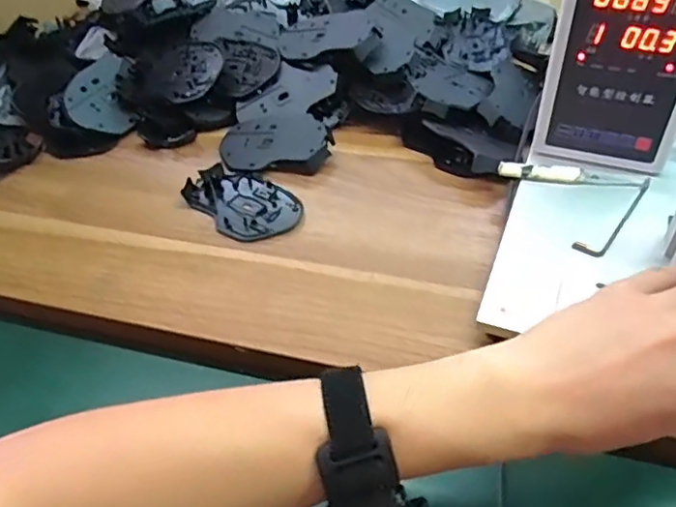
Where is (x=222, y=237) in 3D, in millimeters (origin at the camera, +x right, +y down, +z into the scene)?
(-101, -14, 519)

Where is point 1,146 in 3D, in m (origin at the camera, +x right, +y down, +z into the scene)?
(-0.354, -0.113, 0.623)

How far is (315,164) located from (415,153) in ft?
0.34

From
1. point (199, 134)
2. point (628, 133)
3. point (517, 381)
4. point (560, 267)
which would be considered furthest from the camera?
point (199, 134)

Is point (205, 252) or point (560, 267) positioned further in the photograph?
point (205, 252)

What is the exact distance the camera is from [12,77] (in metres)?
0.68

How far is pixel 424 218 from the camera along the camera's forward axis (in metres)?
0.53

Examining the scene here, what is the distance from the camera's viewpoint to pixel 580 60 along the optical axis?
1.539ft

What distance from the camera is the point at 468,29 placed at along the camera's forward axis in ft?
2.33

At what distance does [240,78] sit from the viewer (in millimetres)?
640

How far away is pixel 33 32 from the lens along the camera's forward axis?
774 mm

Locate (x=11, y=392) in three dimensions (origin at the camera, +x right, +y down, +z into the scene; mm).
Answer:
(-263, 112, 476)

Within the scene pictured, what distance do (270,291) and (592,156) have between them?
307 mm

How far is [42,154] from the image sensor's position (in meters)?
0.62

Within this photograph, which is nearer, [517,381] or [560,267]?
[517,381]

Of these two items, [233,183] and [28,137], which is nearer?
[233,183]

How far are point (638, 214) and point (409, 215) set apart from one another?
0.608 ft

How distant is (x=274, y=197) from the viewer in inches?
21.70

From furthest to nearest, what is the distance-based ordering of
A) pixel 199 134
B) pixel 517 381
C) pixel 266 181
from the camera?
pixel 199 134 > pixel 266 181 > pixel 517 381

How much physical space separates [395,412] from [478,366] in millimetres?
47

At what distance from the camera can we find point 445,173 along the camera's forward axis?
1.881 feet

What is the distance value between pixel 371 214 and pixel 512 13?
14.65 inches

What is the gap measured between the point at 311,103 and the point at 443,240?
0.22m
